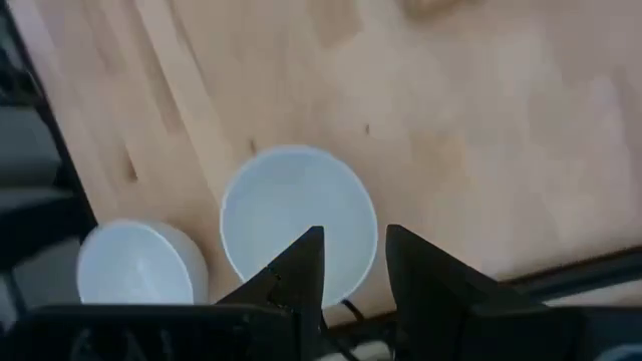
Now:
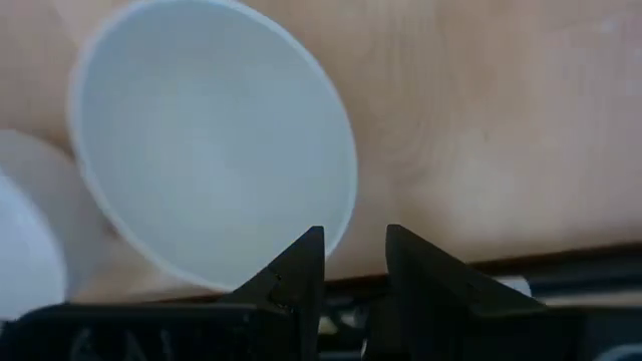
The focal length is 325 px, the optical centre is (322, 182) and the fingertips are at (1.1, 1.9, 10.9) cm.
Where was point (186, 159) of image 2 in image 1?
[274, 235]
